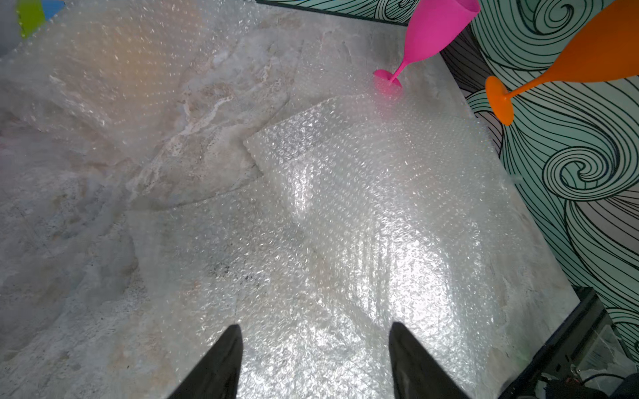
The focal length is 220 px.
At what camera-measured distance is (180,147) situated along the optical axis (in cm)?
27.6

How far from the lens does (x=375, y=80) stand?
456mm

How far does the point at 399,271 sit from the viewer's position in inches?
10.35

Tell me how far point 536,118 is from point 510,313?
42.5 centimetres

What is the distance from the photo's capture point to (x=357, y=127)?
0.942ft

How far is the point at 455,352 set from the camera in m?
0.249

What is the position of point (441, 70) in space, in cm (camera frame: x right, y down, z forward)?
(32.8, -32.1, 57.9)

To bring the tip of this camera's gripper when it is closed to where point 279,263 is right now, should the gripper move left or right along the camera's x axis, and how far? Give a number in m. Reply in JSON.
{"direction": "left", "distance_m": 0.044}

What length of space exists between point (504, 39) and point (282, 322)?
0.758 metres

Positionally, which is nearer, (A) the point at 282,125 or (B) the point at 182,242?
(B) the point at 182,242

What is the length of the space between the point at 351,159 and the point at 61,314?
12.32 inches

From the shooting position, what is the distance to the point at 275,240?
0.911ft

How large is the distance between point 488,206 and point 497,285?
0.482 ft

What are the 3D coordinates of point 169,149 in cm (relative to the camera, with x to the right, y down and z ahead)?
(-17.7, -6.1, 27.0)

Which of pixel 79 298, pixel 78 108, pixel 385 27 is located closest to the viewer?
pixel 78 108

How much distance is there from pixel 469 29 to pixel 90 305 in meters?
0.892

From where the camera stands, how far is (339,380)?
0.251 metres

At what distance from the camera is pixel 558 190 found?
0.508 m

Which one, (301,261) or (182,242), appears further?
(301,261)

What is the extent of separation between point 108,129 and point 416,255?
0.327 metres

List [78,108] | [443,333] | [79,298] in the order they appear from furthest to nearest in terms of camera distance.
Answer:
1. [443,333]
2. [79,298]
3. [78,108]

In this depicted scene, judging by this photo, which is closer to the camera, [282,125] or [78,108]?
[78,108]

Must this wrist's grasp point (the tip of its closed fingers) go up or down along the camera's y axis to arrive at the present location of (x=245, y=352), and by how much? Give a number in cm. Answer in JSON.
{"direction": "down", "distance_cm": 9.3}

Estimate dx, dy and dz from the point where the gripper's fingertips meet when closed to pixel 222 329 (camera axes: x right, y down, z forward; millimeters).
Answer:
(-95, 71, 134)

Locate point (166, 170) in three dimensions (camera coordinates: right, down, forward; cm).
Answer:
(-17.3, -3.5, 26.1)

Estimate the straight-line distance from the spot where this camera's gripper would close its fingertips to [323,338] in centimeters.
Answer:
19.2

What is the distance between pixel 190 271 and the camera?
236 millimetres
